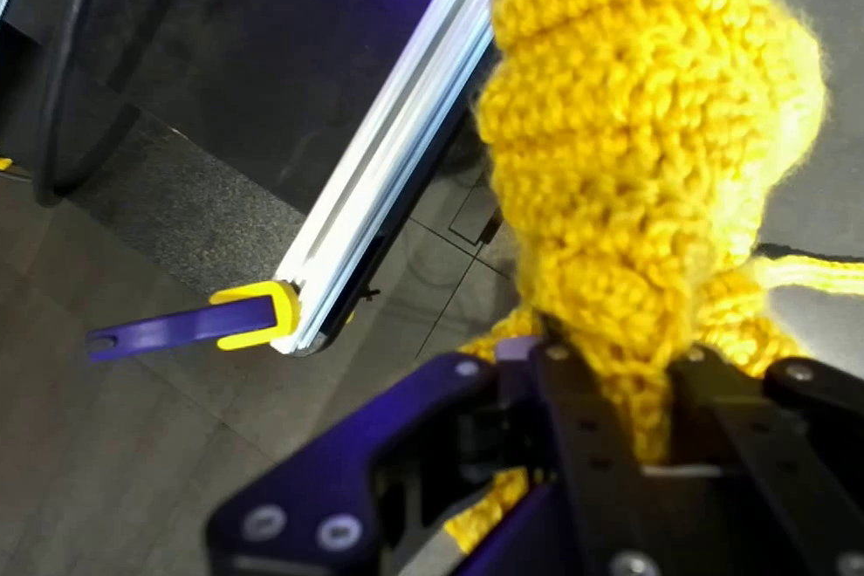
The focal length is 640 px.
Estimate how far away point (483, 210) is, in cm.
126.5
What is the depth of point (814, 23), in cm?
29.5
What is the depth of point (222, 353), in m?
1.416
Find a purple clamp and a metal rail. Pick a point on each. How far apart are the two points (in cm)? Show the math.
Purple clamp: at (188, 330), depth ≈ 28.0 cm
Metal rail: at (392, 153), depth ≈ 29.6 cm
Offset across the image ≈ 11.8 cm
Depth offset = 29.6 - 28.0 = 1.6 cm
Straight-line distance = sqrt(offset across the image^2 + depth offset^2) = sqrt(11.8^2 + 1.6^2) = 11.9 cm
